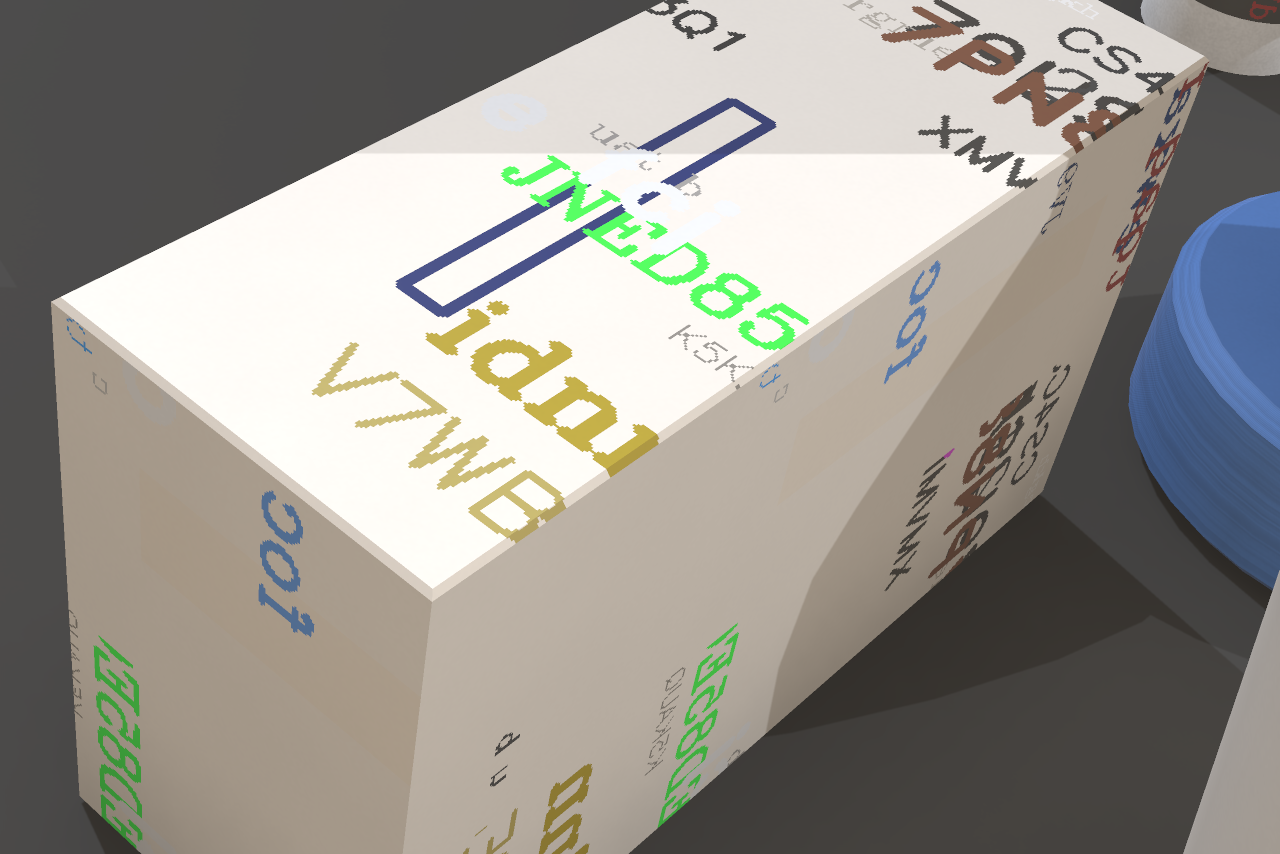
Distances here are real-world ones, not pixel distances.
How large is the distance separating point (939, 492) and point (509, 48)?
0.609ft

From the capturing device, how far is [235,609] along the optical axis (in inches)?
9.76

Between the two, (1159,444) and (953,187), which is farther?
(1159,444)

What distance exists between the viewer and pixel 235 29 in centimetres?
46.4

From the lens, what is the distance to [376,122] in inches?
17.54

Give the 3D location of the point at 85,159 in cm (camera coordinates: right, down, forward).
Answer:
(-11.3, -5.4, 42.1)

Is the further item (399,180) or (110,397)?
(399,180)

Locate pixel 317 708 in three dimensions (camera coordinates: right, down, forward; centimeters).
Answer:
(-3.8, 3.3, 24.5)

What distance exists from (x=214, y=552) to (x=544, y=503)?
0.043m

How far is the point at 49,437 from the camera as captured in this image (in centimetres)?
36.2

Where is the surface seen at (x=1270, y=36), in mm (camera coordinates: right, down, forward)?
(154, -96, 507)

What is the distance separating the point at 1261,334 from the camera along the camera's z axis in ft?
1.237

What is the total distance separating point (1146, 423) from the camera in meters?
0.394

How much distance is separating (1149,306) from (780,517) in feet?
0.589

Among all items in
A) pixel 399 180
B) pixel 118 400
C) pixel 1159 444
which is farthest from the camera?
pixel 1159 444

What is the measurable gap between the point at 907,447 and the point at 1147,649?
7.9 cm

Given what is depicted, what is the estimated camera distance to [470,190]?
0.270 m

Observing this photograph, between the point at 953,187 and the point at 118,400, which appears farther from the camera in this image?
the point at 953,187

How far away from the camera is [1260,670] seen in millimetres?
239

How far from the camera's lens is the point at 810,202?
0.280m

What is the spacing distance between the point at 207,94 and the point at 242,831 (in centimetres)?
21.4

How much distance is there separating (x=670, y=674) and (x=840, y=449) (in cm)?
3.9

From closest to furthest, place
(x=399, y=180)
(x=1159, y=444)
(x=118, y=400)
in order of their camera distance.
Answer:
1. (x=118, y=400)
2. (x=399, y=180)
3. (x=1159, y=444)
